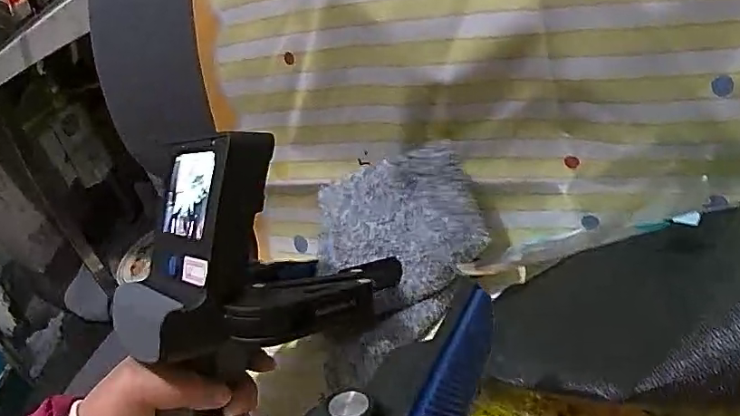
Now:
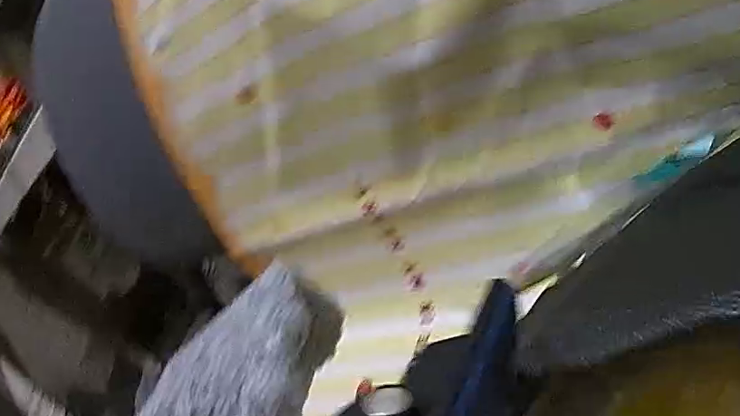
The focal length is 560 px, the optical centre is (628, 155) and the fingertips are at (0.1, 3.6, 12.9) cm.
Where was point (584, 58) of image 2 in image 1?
[568, 112]
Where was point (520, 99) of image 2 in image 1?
[512, 128]
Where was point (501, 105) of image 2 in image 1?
[497, 129]
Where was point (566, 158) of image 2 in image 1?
[537, 182]
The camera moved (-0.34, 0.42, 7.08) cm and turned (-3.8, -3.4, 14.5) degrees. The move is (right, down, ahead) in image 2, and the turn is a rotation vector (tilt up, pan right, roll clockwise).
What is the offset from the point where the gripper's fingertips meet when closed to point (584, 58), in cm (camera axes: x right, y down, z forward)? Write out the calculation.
In image 1: (568, 112)
Lens distortion: small
With the camera's turn undone = (568, 112) rotated by (3.8, 3.4, -14.5) degrees = (587, 87)
Disparity in y = 87 - 58 = 29 px
Pixels from centre = 87 - 155 = -68 px
Depth = (focal length * move down - pixels from centre * move ahead) / disparity = (560 * 0.42 - (-68) * 7.08) / 29 = (235.2 - (-481.44)) / 29 = 716.64 / 29 = 24.7 cm
Right of the camera = (x - centre x) * depth / focal length = (584 - 628) * 24.7 / 560 = -1.9 cm
Down from the camera = (y - centre y) * depth / focal length = (58 - 155) * 24.7 / 560 = -4.3 cm
Offset = (right, down, depth) - fingertips = (-1.9, -4.3, 24.7) - (0.1, 3.6, 12.9) = (-2.0, -7.9, 11.8) cm
Would the fingertips close on that exact spot? no
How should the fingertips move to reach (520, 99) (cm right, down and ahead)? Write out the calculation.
In image 1: (512, 128)
Lens distortion: small
With the camera's turn undone = (512, 128) rotated by (3.8, 3.4, -14.5) degrees = (538, 117)
Disparity in x = 538 - 520 = 18 px
Pixels from centre = 538 - 628 = -90 px
Depth = (focal length * move right - pixels from centre * move ahead) / disparity = (560 * (-0.34) - (-90) * 7.08) / 18 = (-190.4 - (-637.2)) / 18 = 446.8 / 18 = 24.8 cm
Right of the camera = (x - centre x) * depth / focal length = (520 - 628) * 24.8 / 560 = -4.8 cm
Down from the camera = (y - centre y) * depth / focal length = (99 - 155) * 24.8 / 560 = -2.5 cm
Offset = (right, down, depth) - fingertips = (-4.8, -2.5, 24.8) - (0.1, 3.6, 12.9) = (-4.9, -6.1, 11.9) cm
Would the fingertips close on that exact spot? no
